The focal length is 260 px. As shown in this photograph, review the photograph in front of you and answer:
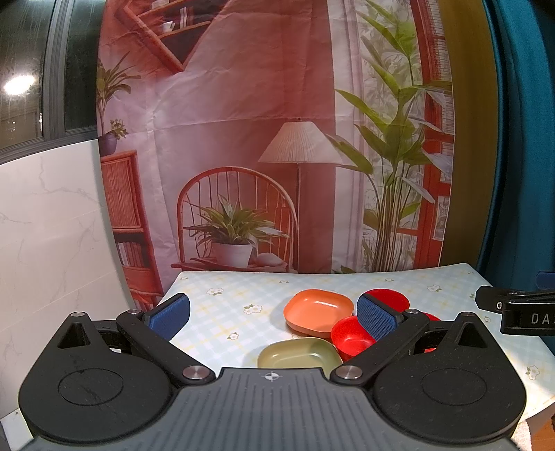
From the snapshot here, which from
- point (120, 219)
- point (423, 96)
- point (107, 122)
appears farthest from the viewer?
point (120, 219)

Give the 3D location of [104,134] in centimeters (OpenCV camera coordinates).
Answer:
(-64.0, -37.9, 78.4)

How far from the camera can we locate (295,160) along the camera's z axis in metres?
0.743

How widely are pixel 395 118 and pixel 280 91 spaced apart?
35.1cm

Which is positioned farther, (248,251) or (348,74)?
(248,251)

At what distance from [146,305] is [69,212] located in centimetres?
54.4

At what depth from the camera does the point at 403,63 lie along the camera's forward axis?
57.7cm

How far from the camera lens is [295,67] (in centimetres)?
63.9

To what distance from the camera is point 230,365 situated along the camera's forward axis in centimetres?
45.6

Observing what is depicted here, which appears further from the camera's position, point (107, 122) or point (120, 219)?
point (120, 219)

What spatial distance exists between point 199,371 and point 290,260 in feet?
2.683

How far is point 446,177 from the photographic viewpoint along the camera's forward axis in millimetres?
678

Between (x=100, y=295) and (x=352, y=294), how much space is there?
3.657ft

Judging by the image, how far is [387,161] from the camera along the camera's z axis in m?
0.701

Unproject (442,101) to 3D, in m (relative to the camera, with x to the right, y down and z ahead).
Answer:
(0.527, -0.410, 0.593)

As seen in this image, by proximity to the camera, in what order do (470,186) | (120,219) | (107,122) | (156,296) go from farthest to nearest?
(156,296)
(120,219)
(107,122)
(470,186)

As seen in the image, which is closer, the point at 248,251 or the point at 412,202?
the point at 412,202

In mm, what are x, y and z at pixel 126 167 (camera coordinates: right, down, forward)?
(-533, -243, 821)

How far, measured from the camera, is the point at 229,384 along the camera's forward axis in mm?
56

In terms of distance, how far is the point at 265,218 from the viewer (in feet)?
2.704

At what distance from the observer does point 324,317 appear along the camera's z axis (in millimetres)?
573

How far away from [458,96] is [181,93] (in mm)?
900

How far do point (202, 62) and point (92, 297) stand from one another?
1.101 metres
